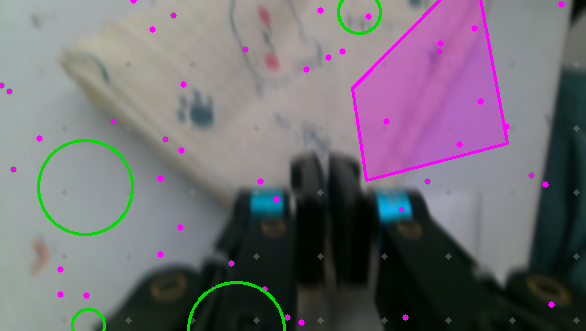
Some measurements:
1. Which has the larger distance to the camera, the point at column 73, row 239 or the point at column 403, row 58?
The point at column 403, row 58
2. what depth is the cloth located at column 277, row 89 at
0.135 meters
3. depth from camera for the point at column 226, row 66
0.122 meters
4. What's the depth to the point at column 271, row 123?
0.121 meters
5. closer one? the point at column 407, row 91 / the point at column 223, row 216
The point at column 223, row 216
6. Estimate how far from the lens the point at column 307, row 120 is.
0.125 meters
